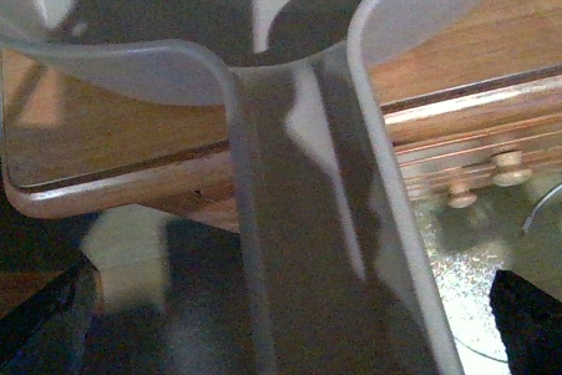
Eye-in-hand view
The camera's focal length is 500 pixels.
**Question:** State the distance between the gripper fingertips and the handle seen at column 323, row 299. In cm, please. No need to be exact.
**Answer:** 1 centimeter

